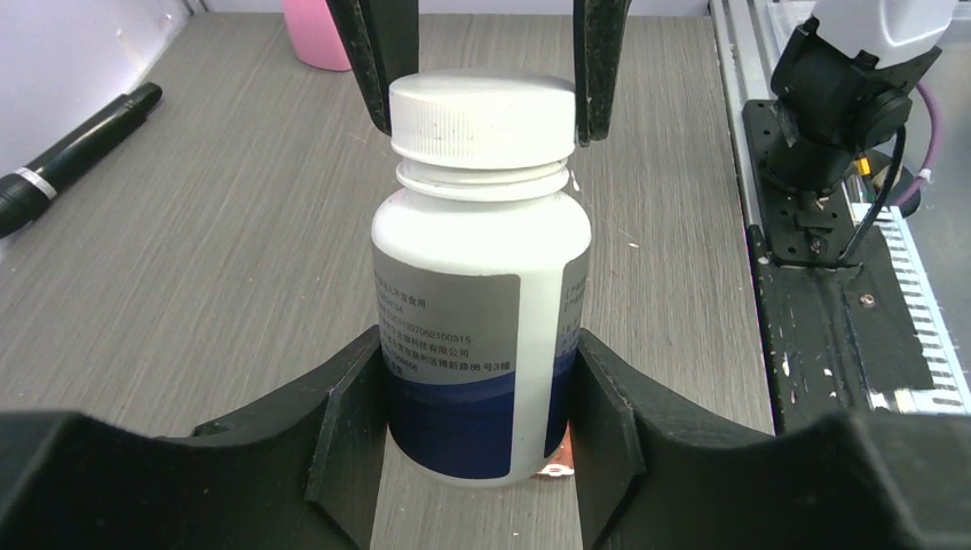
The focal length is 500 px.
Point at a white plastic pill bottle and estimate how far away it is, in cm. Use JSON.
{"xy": [480, 234], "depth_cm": 9.3}
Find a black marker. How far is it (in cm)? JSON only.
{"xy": [41, 180], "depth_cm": 50.0}
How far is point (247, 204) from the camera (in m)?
0.500
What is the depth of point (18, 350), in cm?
42.9
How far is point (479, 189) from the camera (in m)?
0.092
